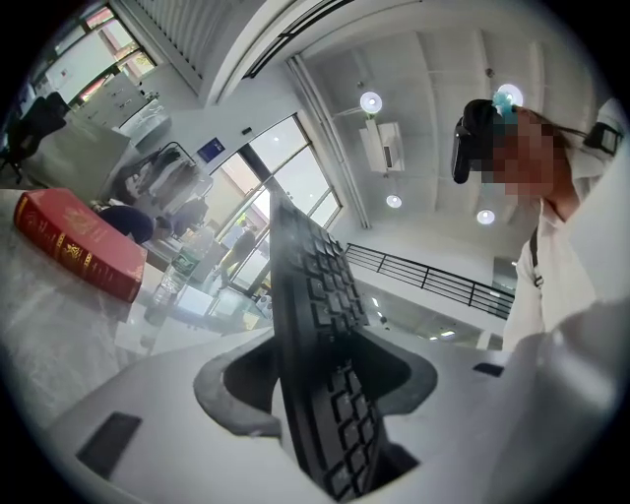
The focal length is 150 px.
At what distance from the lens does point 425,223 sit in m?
4.96

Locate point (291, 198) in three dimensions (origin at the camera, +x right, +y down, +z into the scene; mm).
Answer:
(-711, -1559, 4022)

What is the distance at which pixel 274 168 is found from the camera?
11.112 ft

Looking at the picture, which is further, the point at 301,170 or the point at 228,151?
the point at 301,170

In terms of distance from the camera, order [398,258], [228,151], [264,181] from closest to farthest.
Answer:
[228,151] → [264,181] → [398,258]

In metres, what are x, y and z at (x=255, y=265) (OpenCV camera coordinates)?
(-1.601, 0.307, 3.699)

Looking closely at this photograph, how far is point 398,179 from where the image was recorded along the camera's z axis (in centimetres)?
467.8

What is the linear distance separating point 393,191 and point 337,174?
2.39m

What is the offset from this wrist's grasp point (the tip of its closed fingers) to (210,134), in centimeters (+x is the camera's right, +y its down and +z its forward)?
(-191.5, -218.6, 177.6)

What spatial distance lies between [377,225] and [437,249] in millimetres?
2506

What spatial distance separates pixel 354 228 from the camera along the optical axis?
616.0 cm

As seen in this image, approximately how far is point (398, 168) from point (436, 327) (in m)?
5.40

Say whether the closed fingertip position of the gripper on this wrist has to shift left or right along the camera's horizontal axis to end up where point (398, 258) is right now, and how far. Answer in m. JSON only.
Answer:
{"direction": "right", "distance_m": 2.759}

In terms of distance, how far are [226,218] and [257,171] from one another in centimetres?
128.9

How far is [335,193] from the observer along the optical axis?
5227 mm

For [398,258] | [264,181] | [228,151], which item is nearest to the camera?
[228,151]

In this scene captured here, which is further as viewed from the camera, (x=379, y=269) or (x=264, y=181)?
(x=379, y=269)

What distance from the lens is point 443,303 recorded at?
132.10 inches

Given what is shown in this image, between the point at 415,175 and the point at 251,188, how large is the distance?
16.726 feet

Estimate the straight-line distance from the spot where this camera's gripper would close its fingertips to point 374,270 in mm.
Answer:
5279

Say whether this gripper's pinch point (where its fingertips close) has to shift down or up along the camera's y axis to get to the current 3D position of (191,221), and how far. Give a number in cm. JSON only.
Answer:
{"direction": "up", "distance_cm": 56.7}

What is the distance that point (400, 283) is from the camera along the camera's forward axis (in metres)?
4.25

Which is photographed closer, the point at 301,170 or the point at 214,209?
the point at 214,209

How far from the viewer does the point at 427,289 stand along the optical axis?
3767 millimetres

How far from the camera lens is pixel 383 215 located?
6.28 meters

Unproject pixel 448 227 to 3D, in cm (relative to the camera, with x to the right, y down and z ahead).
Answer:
(485.3, -95.1, 442.0)

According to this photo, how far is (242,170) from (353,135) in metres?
3.71
